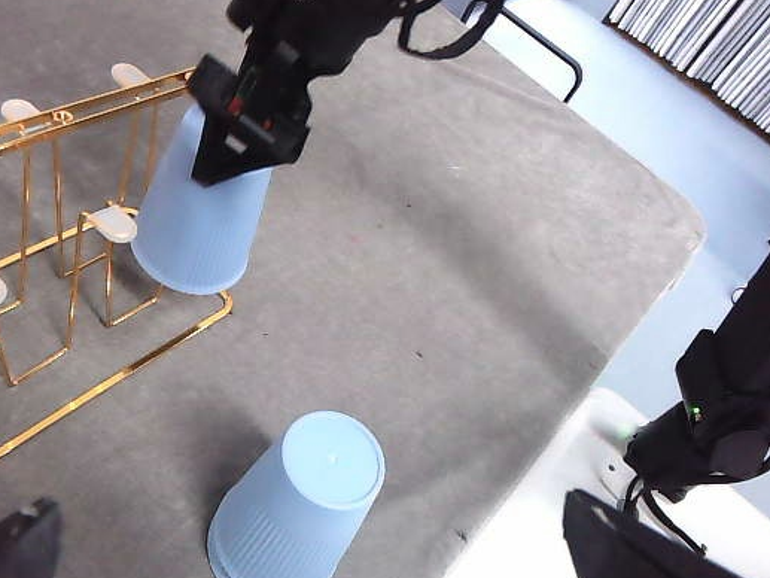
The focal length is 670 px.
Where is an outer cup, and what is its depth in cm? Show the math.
Location: (285, 525)
Opposite edges: (242, 479), (351, 541)
Span in the image = sqrt((351 - 242)**2 + (541 - 479)**2) = 125 px
Actual span ~ 7.0 cm
Depth = focal length * actual span / span in the image = 670 * 7.0 / 125 = 37.5 cm
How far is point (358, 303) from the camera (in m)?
0.600
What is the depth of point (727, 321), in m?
0.481
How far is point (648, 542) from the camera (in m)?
0.099
